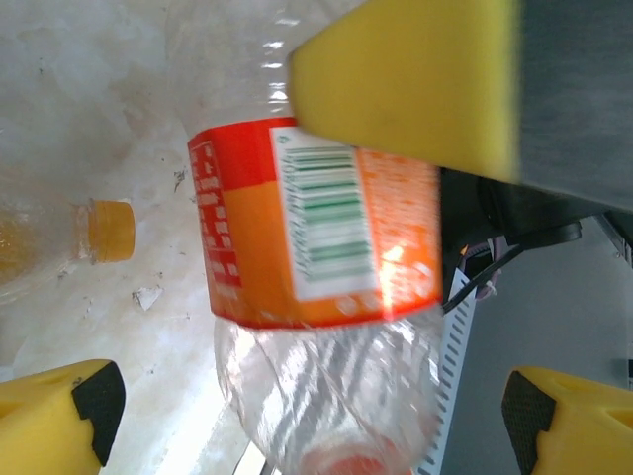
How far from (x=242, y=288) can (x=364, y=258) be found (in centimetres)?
2.5

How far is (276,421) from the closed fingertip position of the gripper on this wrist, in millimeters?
17

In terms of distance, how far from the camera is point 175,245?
24.1cm

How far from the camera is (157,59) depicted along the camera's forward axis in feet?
0.86

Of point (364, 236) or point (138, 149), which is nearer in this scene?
point (364, 236)

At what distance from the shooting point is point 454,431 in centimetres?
34.7

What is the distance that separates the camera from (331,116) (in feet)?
0.23

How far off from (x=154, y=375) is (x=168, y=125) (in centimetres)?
15.7

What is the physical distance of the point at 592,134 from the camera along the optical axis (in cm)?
5.4

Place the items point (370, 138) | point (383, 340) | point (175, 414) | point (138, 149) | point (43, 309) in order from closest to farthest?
point (370, 138)
point (383, 340)
point (43, 309)
point (175, 414)
point (138, 149)

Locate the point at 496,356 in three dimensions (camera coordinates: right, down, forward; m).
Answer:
(0.197, 0.123, 0.408)

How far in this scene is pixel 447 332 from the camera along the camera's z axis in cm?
37.1

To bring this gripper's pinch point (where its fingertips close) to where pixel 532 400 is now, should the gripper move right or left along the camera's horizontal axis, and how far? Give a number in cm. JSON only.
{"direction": "right", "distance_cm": 4.7}

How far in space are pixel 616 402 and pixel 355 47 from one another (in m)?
0.08

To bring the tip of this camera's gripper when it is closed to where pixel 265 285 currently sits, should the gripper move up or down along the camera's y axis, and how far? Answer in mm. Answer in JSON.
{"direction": "up", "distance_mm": 26}

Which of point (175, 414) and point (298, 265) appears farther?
point (175, 414)

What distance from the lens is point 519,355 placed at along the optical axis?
43.5 cm

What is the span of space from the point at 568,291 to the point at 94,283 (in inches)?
23.08

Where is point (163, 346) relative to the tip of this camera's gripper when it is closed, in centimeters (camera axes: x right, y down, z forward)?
(-8.5, 2.7, 12.9)

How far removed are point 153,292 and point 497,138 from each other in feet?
0.70

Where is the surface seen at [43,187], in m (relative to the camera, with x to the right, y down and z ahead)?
(-0.143, -0.029, 0.206)

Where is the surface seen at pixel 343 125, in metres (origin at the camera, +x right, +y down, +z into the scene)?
(0.006, -0.020, 0.068)

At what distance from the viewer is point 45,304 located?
0.640 feet

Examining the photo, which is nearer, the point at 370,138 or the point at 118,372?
the point at 370,138

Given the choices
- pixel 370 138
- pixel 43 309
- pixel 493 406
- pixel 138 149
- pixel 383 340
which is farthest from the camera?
pixel 493 406

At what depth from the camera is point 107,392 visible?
0.09m

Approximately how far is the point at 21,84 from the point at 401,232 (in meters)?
0.24
